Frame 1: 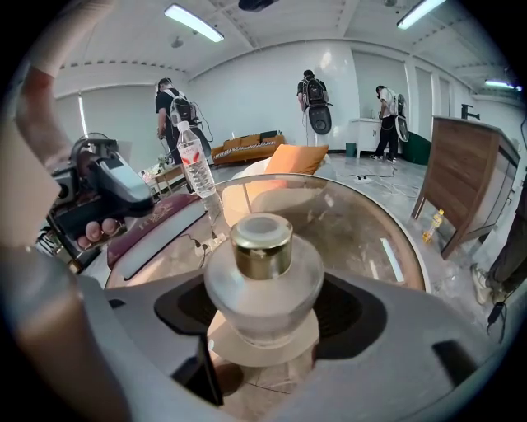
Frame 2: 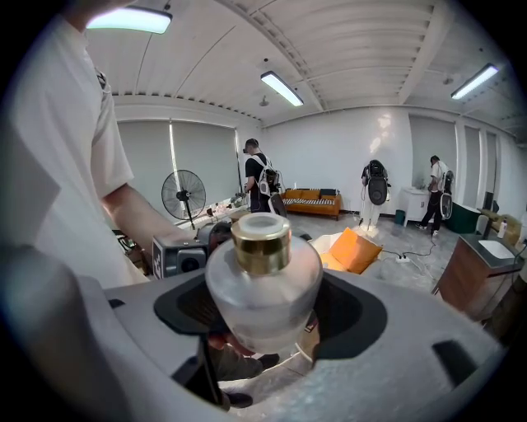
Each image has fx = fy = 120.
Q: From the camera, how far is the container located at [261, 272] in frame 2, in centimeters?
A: approximately 6.5 cm
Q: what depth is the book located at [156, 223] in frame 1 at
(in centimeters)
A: approximately 19.6 cm
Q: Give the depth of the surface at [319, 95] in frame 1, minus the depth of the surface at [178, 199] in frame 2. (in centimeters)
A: -54.6 cm
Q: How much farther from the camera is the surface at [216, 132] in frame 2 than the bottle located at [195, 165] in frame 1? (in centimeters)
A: 254.4 cm
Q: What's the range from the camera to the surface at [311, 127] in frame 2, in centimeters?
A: approximately 311.1 cm
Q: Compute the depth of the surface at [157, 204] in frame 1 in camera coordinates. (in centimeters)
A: approximately 27.7 cm
